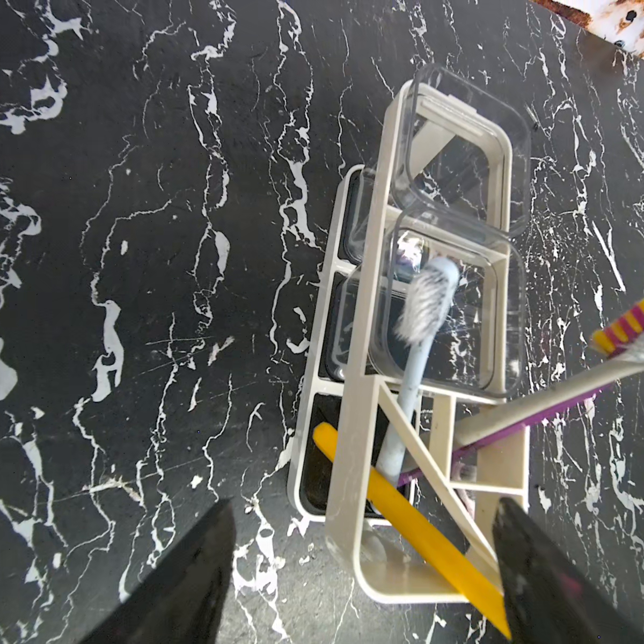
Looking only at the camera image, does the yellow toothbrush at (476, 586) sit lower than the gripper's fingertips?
Yes.

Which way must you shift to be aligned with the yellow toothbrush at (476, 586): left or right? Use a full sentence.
With the gripper as reference, the yellow toothbrush at (476, 586) sits to the right.

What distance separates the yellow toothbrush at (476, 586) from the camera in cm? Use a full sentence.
The photo places the yellow toothbrush at (476, 586) at a depth of 13.8 cm.

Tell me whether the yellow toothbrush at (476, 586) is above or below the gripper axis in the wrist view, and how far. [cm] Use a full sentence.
To line the gripper up with the yellow toothbrush at (476, 586) in its own frame, it must move 6.1 cm down.

